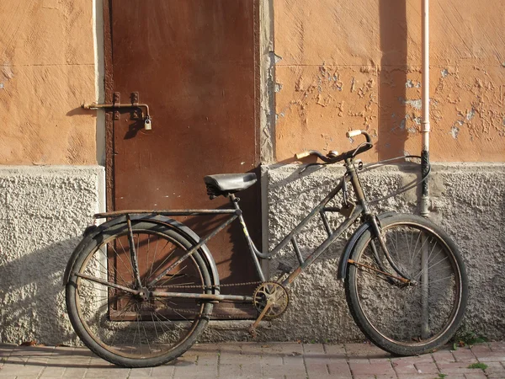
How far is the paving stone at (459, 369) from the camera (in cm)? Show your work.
Endpoints: (439, 370), (476, 370)
Physical size ≈ 23.6 cm
Size in the image = 476 - 439 = 37 px
Focal length ≈ 760 px
Depth = focal length · physical size / size in the image = 760 · 23.6 / 37 = 484.8 cm
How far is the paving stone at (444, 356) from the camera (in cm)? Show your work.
Endpoints: (430, 354), (453, 352)
Physical size ≈ 15.4 cm
Size in the image = √((453 - 430)² + (354 - 352)²) = 23 px
Depth = focal length · physical size / size in the image = 760 · 15.4 / 23 = 508.9 cm
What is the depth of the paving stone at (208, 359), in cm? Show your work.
Endpoints: (197, 359), (219, 358)
Physical size ≈ 14.8 cm
Size in the image = √((219 - 197)² + (359 - 358)²) = 22 px
Depth = focal length · physical size / size in the image = 760 · 14.8 / 22 = 511.3 cm
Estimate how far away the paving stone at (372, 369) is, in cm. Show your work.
Endpoints: (351, 372), (394, 370)
Physical size ≈ 26.8 cm
Size in the image = √((394 - 351)² + (372 - 370)²) = 43 px
Depth = focal length · physical size / size in the image = 760 · 26.8 / 43 = 473.7 cm
